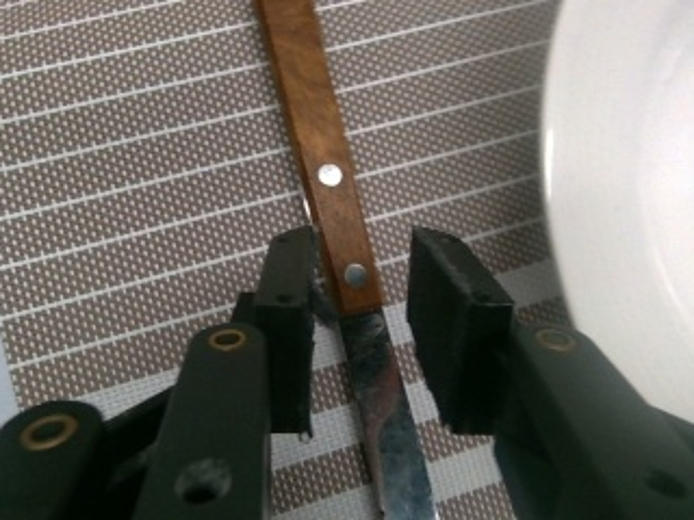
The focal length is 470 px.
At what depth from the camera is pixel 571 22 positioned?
0.360ft

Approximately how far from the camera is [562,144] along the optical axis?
0.109m

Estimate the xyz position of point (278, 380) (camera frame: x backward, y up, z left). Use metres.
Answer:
(-0.077, -0.020, 0.011)

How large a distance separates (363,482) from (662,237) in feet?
0.365

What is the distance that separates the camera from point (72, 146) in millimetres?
123

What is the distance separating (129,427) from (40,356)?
75mm

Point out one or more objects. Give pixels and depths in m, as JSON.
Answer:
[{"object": "knife", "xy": [332, 204], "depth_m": 0.124}]

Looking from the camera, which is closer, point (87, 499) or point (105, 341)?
point (87, 499)

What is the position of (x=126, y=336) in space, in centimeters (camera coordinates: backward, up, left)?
(-12.1, -2.1, 5.9)

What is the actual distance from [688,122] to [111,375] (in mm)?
182

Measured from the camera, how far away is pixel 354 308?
0.409ft

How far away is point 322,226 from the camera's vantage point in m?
0.124

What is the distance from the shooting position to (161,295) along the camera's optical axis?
0.405ft

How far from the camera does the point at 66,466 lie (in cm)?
4.9

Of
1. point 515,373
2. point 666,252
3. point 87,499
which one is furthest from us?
point 666,252

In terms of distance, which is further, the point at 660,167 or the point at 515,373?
the point at 660,167

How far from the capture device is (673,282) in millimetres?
142
